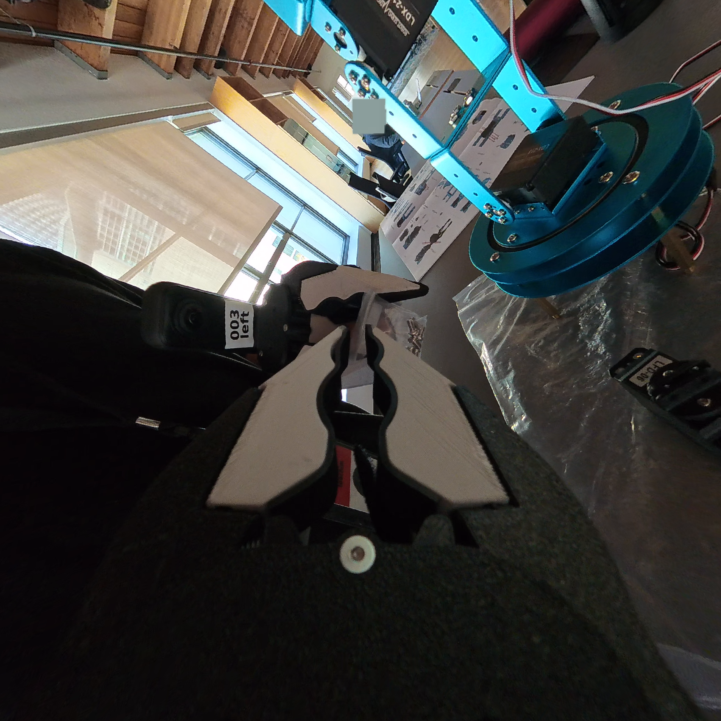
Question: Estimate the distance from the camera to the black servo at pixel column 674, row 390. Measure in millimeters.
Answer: 110 mm

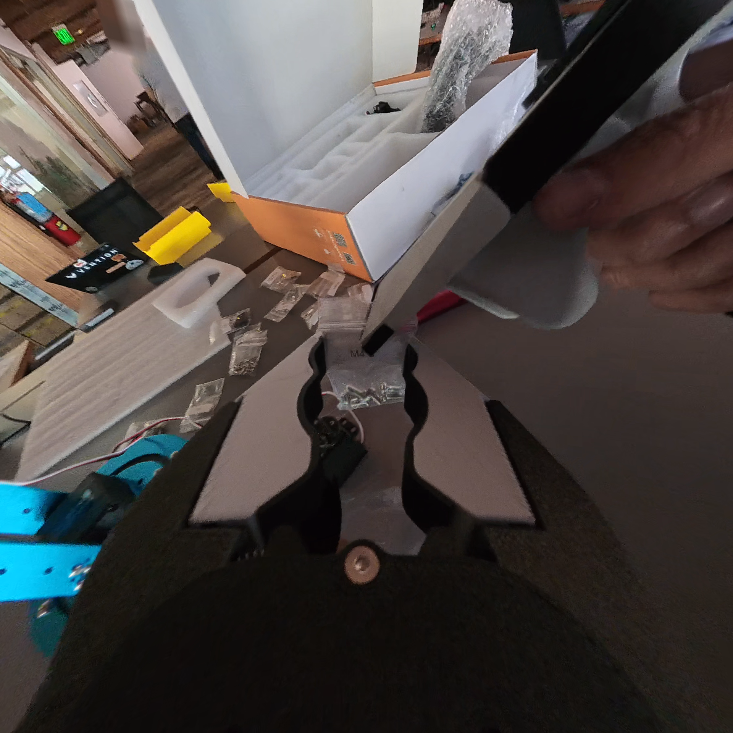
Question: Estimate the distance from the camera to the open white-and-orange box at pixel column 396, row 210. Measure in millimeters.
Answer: 329 mm

